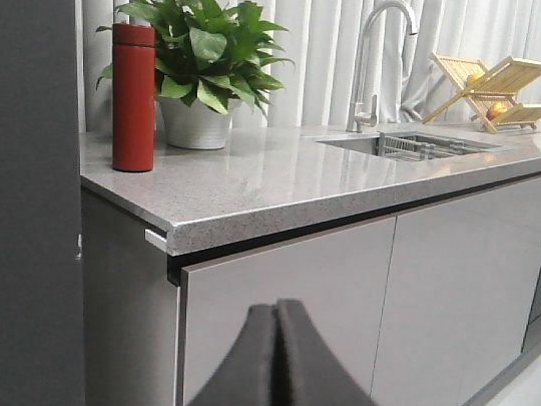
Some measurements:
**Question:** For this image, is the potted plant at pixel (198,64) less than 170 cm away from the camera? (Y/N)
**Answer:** Y.

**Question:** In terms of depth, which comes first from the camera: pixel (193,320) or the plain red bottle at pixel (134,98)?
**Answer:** Pixel (193,320).

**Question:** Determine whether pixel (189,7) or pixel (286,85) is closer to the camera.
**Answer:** Pixel (189,7).

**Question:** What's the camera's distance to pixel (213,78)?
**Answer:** 103.2 cm.

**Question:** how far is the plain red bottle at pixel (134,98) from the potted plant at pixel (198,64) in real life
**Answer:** 22.4 cm.

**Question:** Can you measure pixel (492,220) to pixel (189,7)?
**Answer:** 92.0 cm.

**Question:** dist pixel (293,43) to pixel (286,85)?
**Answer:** 13.1 cm.

